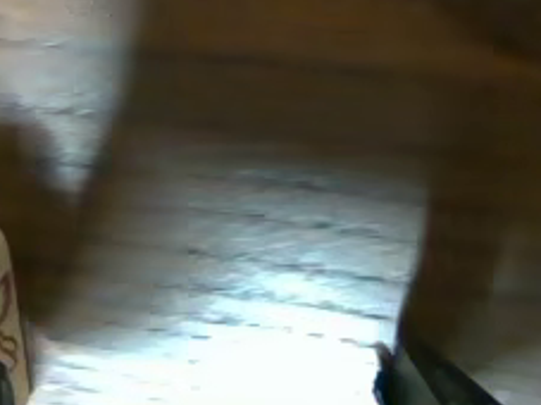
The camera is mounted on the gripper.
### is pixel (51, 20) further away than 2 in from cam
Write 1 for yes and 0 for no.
1

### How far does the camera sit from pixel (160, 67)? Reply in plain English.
Pixel (160, 67) has a depth from the camera of 3.4 in.

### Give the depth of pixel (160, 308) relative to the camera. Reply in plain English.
From where the picture was taken, pixel (160, 308) is about 4.0 in away.

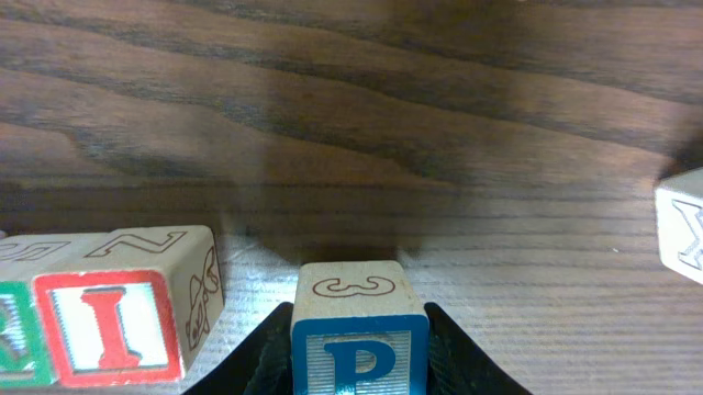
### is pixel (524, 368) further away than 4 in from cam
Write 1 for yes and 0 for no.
1

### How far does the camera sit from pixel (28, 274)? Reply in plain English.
Pixel (28, 274) has a depth from the camera of 3.1 in.

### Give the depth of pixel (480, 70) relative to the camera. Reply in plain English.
From where the picture was taken, pixel (480, 70) is about 3.9 in away.

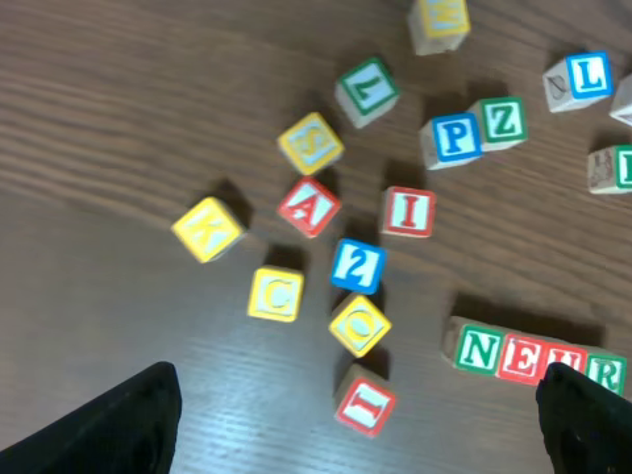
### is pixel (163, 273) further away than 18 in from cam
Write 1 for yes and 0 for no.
0

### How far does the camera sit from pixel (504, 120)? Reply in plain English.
Pixel (504, 120) has a depth from the camera of 10.7 in.

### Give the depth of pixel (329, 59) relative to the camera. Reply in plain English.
From where the picture was taken, pixel (329, 59) is about 11.9 in away.

